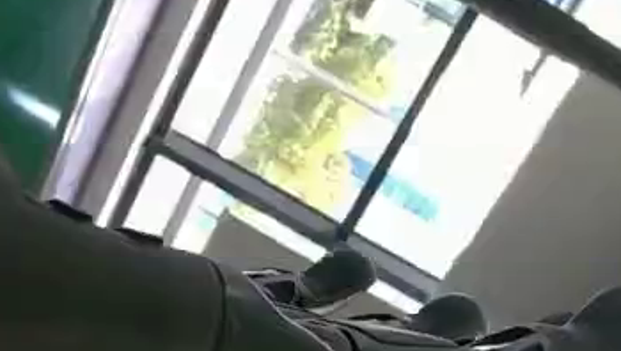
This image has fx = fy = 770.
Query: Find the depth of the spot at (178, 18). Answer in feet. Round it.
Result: Close to 10 ft.
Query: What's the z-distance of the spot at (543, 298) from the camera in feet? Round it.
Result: It's about 11 ft away.
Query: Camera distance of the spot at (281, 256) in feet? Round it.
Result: Around 12 ft.
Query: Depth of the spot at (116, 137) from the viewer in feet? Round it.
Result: That's 11 ft.
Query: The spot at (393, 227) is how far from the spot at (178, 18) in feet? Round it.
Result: roughly 4 ft
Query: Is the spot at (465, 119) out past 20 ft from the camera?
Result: no
